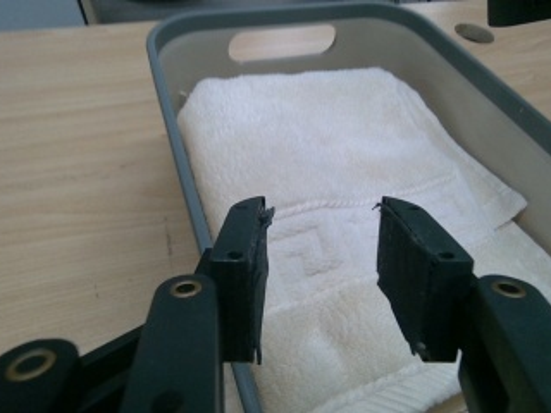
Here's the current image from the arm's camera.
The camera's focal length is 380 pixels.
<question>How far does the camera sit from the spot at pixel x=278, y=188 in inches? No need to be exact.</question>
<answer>7 inches</answer>
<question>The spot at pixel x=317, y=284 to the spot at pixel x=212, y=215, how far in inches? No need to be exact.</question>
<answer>2 inches</answer>
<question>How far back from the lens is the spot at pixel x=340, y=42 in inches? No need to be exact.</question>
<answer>11 inches</answer>
